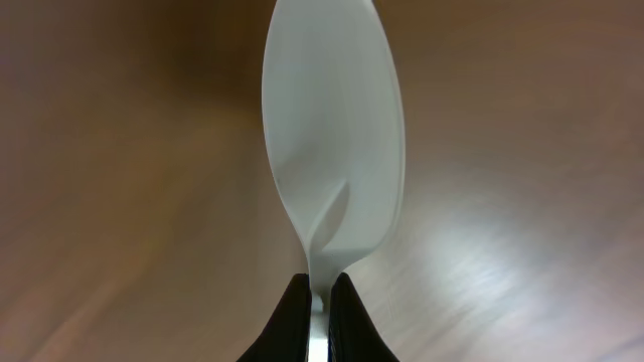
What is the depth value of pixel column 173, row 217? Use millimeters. approximately 161 millimeters
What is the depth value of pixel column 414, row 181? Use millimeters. approximately 145 millimeters
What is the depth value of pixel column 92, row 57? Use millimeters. approximately 139 millimeters
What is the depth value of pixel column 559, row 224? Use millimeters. approximately 146 millimeters
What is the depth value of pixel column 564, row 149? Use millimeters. approximately 135 millimeters
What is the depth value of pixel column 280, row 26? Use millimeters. approximately 125 millimeters
